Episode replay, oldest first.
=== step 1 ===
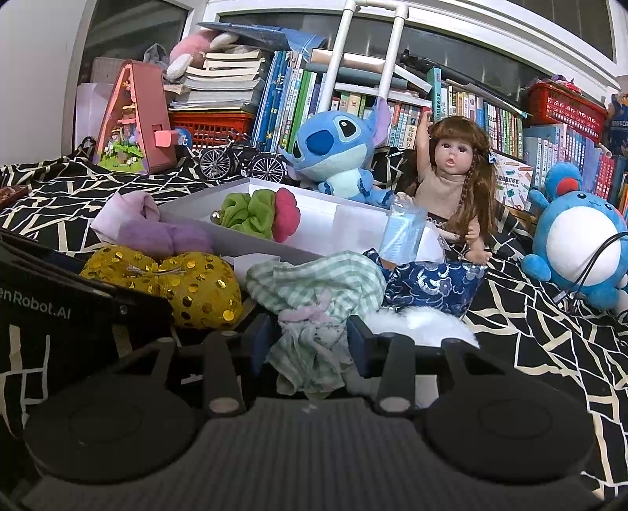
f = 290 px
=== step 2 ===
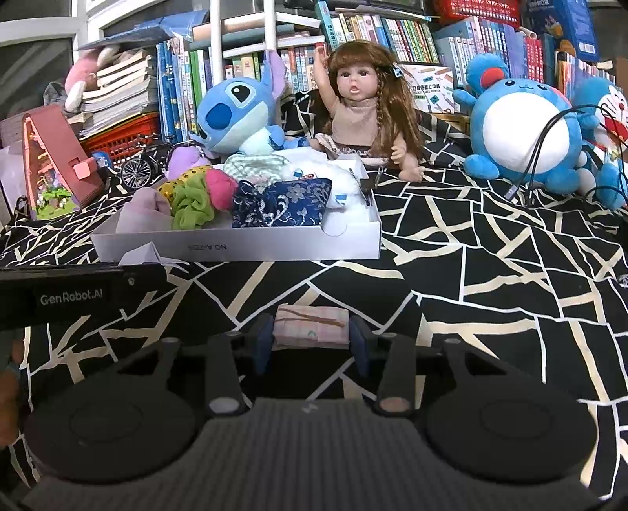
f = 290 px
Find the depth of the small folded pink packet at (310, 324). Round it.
13 centimetres
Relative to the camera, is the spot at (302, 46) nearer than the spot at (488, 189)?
No
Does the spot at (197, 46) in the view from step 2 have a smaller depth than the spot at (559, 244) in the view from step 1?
No
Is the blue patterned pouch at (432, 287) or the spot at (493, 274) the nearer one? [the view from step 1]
The blue patterned pouch at (432, 287)
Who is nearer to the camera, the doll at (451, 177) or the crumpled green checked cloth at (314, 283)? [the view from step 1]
The crumpled green checked cloth
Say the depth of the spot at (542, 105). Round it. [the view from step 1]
45 centimetres
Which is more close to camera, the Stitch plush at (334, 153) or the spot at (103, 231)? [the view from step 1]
The spot at (103, 231)
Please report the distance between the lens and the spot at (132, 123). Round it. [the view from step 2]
48 centimetres
